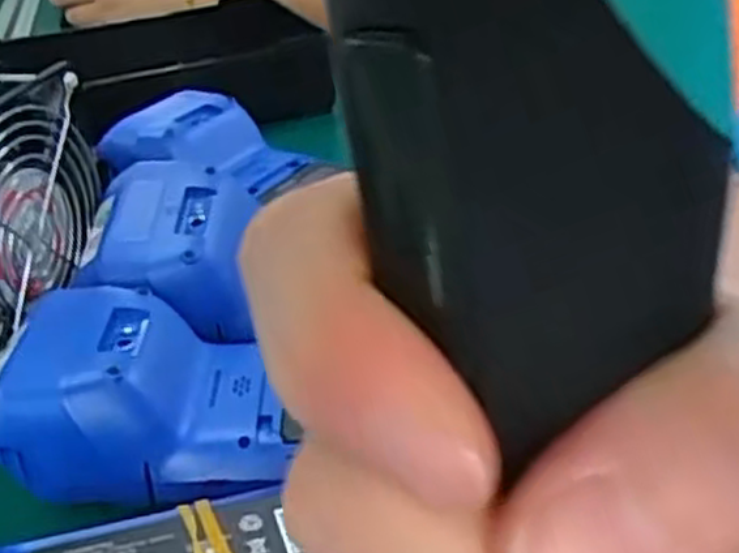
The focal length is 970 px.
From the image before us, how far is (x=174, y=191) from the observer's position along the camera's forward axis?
1.360 feet

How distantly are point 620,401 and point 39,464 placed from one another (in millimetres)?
262

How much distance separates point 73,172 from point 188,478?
15.8 cm

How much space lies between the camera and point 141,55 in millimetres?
715

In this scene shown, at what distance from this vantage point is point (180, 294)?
0.390 metres

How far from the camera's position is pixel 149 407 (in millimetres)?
329

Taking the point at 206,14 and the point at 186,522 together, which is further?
the point at 206,14

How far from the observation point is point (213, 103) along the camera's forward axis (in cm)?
54.7

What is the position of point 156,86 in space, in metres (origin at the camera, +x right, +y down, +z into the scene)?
(-0.135, -0.120, 0.602)

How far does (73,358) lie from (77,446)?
3.1cm

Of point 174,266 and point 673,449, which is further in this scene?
point 174,266

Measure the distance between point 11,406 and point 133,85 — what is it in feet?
1.077

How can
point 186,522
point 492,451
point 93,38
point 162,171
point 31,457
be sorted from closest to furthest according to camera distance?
1. point 492,451
2. point 186,522
3. point 31,457
4. point 162,171
5. point 93,38

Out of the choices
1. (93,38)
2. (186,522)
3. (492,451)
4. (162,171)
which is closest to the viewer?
(492,451)

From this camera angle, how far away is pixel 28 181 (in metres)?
0.387

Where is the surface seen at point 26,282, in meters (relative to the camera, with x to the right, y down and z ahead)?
(-0.141, 0.002, 0.391)

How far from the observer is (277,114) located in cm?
65.2

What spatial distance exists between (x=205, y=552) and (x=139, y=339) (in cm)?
9.5

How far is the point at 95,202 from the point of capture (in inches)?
17.10

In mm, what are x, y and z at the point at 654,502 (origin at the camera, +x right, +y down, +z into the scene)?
(29, 23, 101)

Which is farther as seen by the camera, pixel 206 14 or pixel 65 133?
pixel 206 14

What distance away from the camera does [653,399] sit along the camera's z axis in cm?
10.5

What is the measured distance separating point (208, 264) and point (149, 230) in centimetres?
2.9
